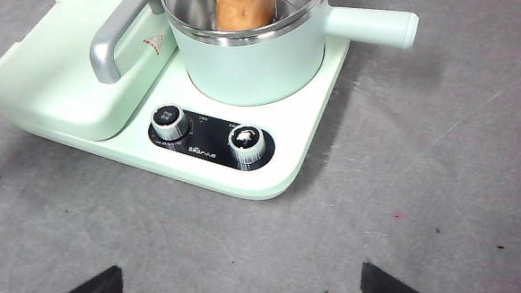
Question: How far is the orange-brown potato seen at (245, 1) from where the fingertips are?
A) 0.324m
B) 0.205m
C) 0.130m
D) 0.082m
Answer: A) 0.324m

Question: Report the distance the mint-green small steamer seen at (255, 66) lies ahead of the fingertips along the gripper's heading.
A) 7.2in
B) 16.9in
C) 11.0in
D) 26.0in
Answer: C) 11.0in

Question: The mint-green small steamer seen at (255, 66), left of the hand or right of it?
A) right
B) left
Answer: A) right

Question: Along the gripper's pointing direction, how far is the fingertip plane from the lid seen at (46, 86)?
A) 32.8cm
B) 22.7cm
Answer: A) 32.8cm

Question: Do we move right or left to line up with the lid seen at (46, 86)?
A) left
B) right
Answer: A) left

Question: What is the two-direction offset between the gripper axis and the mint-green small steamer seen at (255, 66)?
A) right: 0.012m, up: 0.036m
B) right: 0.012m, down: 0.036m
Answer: A) right: 0.012m, up: 0.036m

